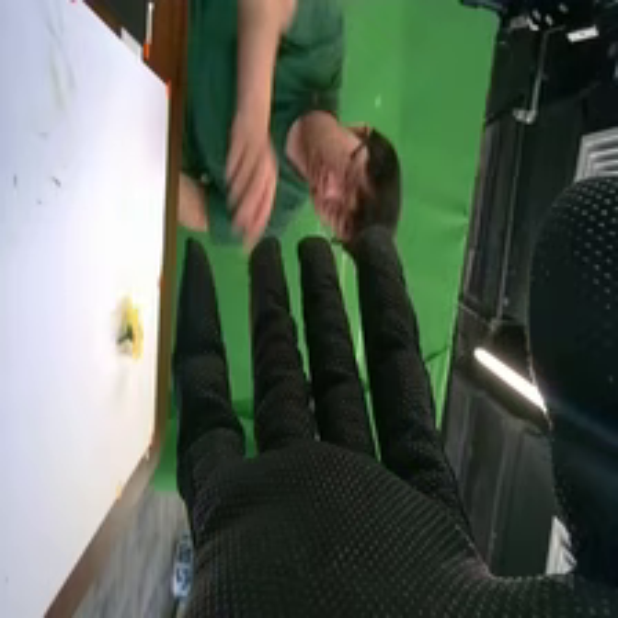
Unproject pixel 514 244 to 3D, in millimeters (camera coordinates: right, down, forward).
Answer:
(1435, -250, 2194)

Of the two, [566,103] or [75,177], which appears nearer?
[75,177]

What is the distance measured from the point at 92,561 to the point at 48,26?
11.00 inches

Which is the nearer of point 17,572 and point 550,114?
point 17,572

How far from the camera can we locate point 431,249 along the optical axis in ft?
4.513

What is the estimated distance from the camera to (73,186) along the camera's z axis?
25.3cm

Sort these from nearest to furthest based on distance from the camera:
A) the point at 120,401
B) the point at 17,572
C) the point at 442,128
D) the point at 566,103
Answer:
the point at 17,572, the point at 120,401, the point at 442,128, the point at 566,103

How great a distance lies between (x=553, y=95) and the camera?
195.0cm

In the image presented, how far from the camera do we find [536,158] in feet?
6.718

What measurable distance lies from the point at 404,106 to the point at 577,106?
49.88 inches

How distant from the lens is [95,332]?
298 mm

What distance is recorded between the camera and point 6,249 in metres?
0.201

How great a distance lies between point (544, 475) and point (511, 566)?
17.30 inches

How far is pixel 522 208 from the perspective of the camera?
2135mm

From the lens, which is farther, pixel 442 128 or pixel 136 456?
pixel 442 128

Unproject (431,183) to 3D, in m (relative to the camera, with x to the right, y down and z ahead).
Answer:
(0.524, -0.304, 1.361)

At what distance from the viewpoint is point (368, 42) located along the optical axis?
1267 mm

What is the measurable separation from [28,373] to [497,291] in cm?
261.1

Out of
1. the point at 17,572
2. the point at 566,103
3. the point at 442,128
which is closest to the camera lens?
the point at 17,572

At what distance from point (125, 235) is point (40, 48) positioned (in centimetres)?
13.8

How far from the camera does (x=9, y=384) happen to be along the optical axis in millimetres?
210

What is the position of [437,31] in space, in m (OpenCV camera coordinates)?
(0.527, -0.651, 1.302)

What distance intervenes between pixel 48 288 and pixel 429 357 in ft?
4.543
